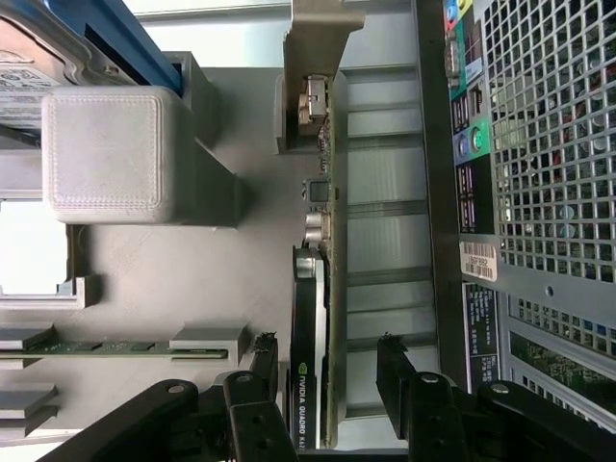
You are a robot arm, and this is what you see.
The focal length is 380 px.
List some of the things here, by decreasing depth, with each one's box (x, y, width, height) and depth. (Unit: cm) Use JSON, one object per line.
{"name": "green circuit board", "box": [0, 339, 228, 20], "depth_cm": 20.1}
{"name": "blue plastic object", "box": [44, 0, 138, 95], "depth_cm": 11.2}
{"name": "gray plastic box", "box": [41, 87, 154, 137], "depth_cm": 7.7}

